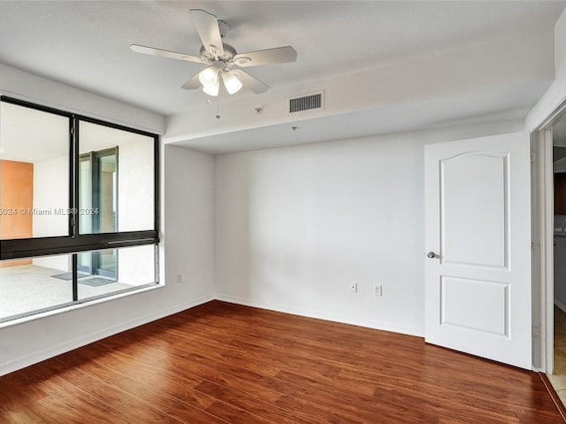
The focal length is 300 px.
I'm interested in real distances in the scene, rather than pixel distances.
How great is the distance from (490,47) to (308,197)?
2.43m

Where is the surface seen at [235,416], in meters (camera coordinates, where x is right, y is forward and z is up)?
(-0.32, 2.06, -1.39)

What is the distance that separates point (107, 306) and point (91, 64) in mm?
2502

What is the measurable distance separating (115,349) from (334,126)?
323cm

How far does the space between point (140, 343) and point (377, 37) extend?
3635 mm

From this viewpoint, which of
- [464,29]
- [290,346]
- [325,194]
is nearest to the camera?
[464,29]

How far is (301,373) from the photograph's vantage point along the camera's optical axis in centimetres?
258

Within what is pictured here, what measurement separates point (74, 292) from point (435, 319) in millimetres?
3826

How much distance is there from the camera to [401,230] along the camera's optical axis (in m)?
3.45

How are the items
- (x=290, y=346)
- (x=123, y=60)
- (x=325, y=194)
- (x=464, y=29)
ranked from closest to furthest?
(x=464, y=29), (x=123, y=60), (x=290, y=346), (x=325, y=194)

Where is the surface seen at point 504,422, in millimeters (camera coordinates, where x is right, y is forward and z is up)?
(1458, 1940, -1383)

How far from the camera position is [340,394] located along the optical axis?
7.44 feet

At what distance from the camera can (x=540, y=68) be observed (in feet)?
6.83

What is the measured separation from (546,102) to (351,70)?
60.3 inches

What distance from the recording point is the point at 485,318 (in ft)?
9.12

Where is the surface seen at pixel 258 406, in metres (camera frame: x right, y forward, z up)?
(-0.17, 2.16, -1.39)

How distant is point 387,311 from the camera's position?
11.5 feet

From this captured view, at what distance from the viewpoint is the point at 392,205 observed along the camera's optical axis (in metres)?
3.50

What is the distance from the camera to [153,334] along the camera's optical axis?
3.46 meters

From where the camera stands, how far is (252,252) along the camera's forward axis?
4.53 meters

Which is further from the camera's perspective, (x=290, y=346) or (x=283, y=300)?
(x=283, y=300)

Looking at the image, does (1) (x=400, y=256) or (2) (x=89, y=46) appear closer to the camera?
(2) (x=89, y=46)

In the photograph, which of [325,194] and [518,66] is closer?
[518,66]
